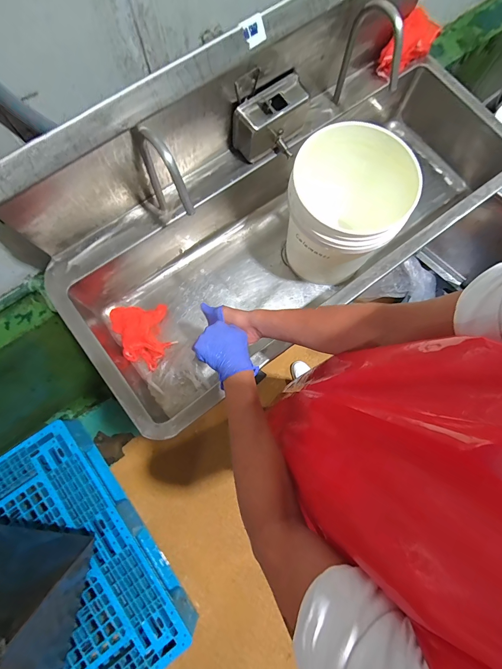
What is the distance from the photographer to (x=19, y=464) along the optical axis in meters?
1.339

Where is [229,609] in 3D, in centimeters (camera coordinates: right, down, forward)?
(-9.7, 124.2, 124.3)

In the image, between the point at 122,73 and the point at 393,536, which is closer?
the point at 393,536

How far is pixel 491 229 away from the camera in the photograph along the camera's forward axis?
136.4cm

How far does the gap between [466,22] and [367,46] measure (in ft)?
2.326

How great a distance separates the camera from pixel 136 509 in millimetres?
1402

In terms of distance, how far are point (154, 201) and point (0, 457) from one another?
1391 mm

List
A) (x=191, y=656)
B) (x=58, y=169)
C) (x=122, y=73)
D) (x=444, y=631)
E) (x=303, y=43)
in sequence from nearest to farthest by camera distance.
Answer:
(x=444, y=631), (x=58, y=169), (x=122, y=73), (x=303, y=43), (x=191, y=656)

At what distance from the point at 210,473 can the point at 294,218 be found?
1.243 meters

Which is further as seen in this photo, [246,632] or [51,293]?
[246,632]

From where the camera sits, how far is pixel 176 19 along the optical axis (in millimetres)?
669

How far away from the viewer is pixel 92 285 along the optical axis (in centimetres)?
81.6

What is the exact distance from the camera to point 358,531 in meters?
0.248

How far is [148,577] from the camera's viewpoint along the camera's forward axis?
4.005 feet

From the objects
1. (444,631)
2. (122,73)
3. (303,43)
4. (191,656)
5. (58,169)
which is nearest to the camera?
(444,631)

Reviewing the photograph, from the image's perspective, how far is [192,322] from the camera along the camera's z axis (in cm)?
94.1

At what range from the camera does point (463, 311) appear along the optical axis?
11.50 inches

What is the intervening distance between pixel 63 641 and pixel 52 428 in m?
0.901

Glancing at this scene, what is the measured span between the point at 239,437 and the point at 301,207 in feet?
1.736

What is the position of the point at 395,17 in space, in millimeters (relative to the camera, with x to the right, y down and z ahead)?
(320, -692, 697)

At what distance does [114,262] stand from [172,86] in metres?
0.416

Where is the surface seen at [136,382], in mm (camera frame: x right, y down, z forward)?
(-334, 147, 867)

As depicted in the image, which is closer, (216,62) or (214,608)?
(216,62)
